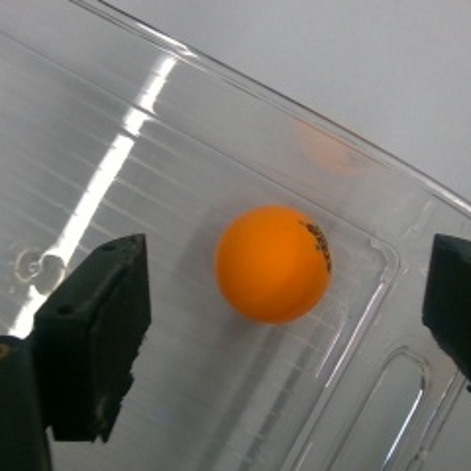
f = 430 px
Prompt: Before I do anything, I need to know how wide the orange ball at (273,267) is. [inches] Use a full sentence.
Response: To grasp the orange ball at (273,267), the gripper must open about 1.5 inches.

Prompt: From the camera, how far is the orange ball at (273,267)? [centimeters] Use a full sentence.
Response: The camera sees the orange ball at (273,267) at a depth of 13.5 centimeters.

